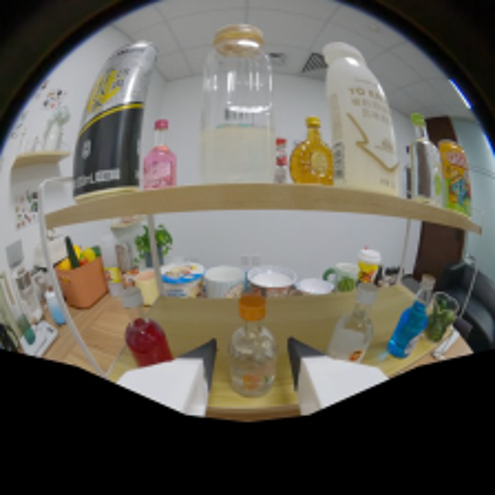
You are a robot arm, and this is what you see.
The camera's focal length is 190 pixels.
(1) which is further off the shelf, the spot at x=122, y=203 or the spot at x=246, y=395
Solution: spot at x=122, y=203
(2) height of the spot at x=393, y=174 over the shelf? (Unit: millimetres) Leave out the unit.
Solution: 183
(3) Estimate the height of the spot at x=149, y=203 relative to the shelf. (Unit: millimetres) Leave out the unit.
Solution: 161
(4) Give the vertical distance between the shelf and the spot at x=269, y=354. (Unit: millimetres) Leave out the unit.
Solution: 59
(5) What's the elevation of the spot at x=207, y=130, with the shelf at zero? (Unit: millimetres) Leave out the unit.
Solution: 200
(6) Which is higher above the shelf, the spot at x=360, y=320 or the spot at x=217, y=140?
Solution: spot at x=217, y=140
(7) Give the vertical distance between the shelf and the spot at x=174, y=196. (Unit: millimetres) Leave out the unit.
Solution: 164
